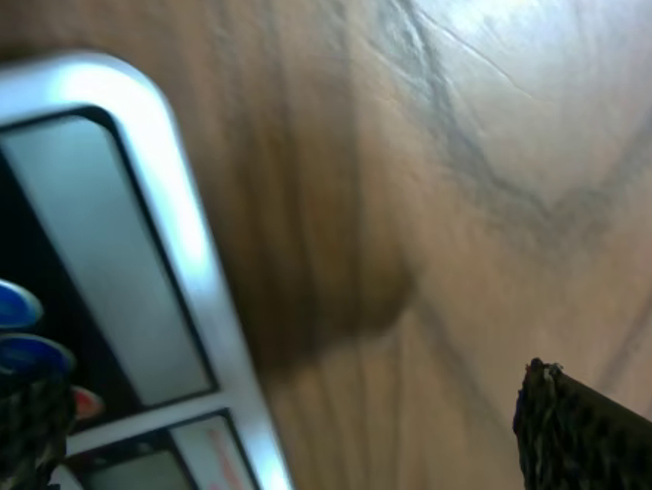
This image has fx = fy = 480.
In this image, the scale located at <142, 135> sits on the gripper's left.
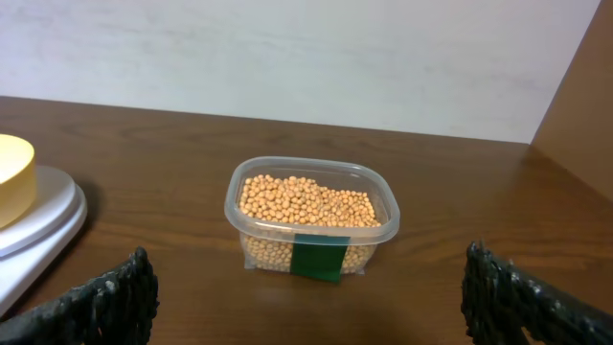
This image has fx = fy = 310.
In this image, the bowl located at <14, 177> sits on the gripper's left.
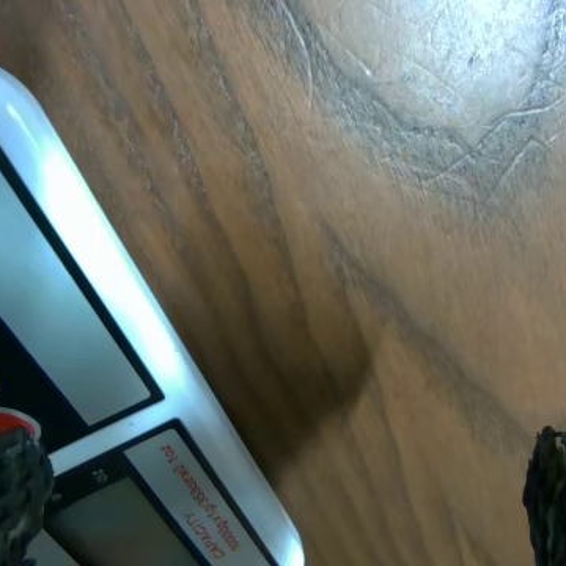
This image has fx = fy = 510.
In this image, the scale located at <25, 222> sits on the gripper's left.
